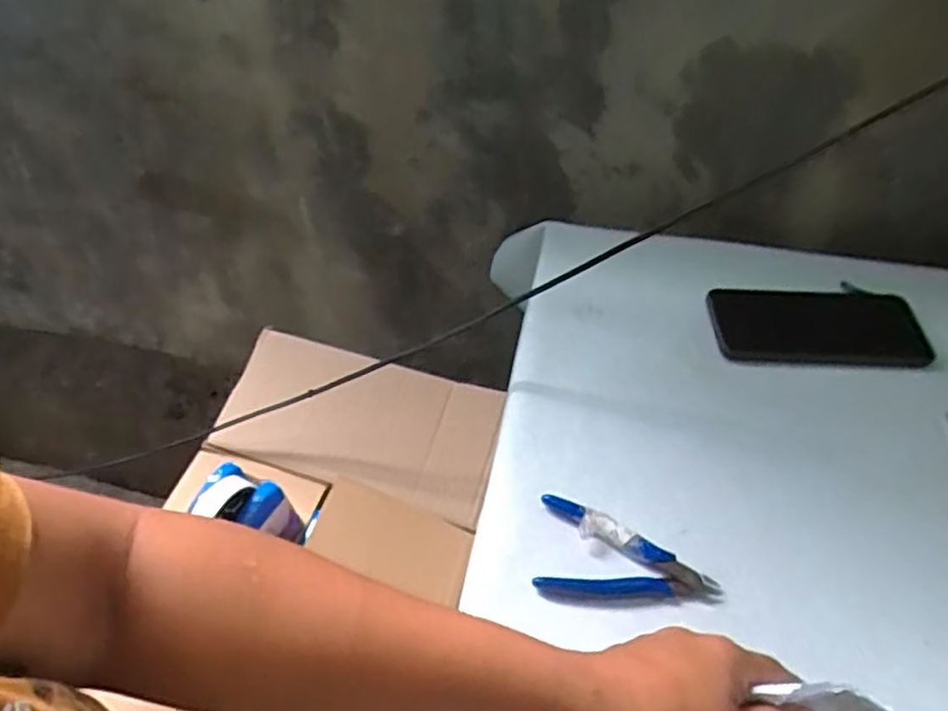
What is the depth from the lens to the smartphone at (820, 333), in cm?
60.3
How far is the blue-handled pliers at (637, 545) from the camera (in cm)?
47.2
